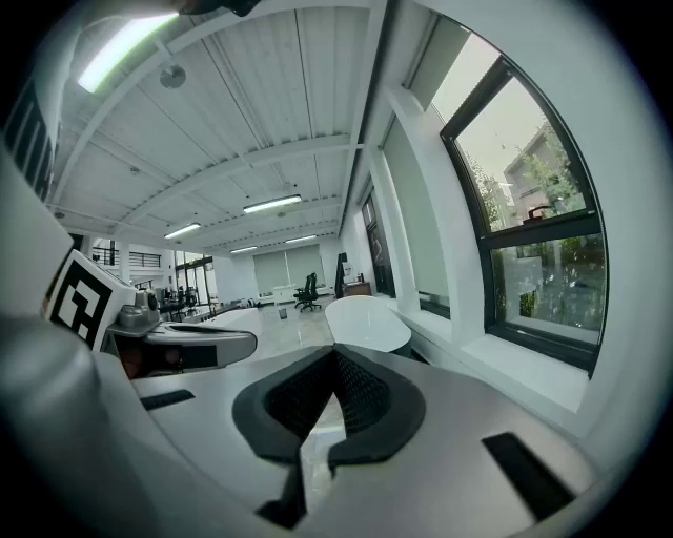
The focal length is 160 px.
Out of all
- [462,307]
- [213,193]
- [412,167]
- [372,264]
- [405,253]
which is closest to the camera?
[462,307]

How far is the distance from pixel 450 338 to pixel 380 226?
2300 mm

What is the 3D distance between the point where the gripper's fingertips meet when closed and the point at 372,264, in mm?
3765

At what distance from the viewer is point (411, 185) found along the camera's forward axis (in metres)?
1.52

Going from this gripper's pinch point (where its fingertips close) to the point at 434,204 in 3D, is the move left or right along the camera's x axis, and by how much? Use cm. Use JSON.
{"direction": "right", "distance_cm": 71.4}

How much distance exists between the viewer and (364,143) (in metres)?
2.02

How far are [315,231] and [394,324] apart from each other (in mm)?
3819

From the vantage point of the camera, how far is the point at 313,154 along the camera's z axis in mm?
2325

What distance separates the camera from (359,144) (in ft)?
6.68

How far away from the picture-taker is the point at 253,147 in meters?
1.91

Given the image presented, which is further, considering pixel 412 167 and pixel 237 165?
pixel 237 165

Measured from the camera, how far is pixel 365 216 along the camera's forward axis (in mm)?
3649

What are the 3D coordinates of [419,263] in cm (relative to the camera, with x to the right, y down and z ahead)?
(98.5, -5.3, 172.2)

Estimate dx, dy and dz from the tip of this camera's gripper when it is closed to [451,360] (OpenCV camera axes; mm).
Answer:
(903, 657, 848)

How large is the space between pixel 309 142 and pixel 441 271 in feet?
8.04

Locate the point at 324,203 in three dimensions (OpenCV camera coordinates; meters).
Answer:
(-0.246, -1.691, 4.012)

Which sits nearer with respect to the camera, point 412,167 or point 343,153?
point 412,167

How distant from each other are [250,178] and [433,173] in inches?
115.07

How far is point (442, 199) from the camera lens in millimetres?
919

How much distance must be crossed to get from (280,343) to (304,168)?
3196mm

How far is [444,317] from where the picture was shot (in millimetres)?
1436

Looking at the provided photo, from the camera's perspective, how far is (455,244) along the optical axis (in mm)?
910

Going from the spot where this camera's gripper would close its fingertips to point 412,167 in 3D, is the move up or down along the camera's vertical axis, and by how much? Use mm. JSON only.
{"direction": "up", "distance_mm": 1103}

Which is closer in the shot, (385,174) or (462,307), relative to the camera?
(462,307)

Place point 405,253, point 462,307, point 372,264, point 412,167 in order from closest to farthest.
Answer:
1. point 462,307
2. point 412,167
3. point 405,253
4. point 372,264

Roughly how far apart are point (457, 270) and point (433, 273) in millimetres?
606

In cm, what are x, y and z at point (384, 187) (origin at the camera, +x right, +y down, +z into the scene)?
(66.8, -106.4, 193.7)
